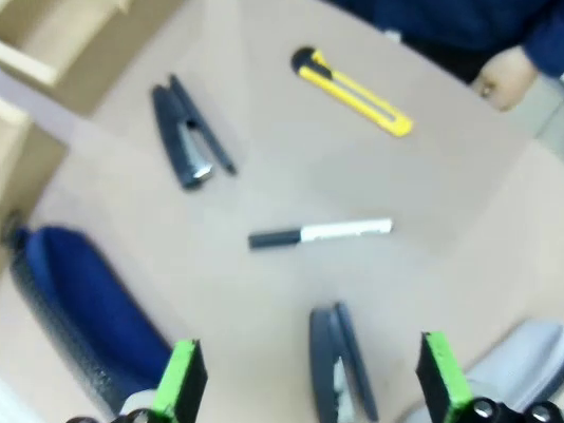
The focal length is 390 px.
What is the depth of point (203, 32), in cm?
38.7
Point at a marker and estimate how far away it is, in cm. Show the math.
Position in the image: (313, 232)
Edges: (248, 241), (392, 224)
Size in the image = √((392 - 248)² + (241 - 224)²) = 145 px
Actual size ≈ 13.6 cm
Depth = focal length × actual size / size in the image = 390 × 13.6 / 145 = 36.6 cm
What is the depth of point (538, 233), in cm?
36.8
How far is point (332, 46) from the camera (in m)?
0.388
